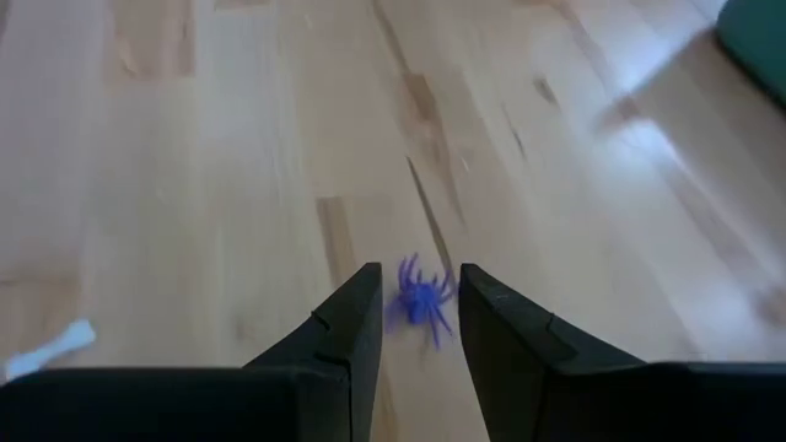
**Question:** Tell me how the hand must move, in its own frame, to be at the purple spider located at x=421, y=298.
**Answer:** right: 1 mm; down: 25 mm; forward: 34 mm

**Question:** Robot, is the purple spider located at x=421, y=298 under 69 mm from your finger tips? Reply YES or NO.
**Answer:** YES

